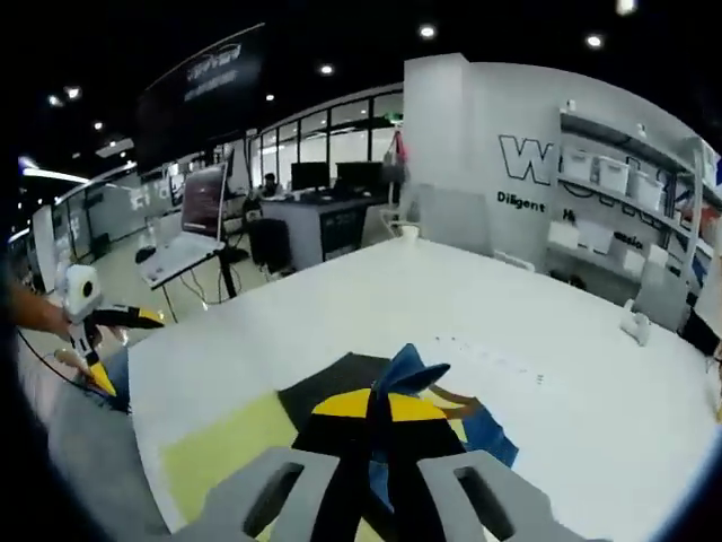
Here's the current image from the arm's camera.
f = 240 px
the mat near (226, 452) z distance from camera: 0.217m
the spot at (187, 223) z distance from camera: 0.637m
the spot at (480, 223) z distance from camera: 1.211m
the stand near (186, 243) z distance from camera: 0.605m
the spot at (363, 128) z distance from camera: 3.367m
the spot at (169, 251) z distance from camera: 0.560m
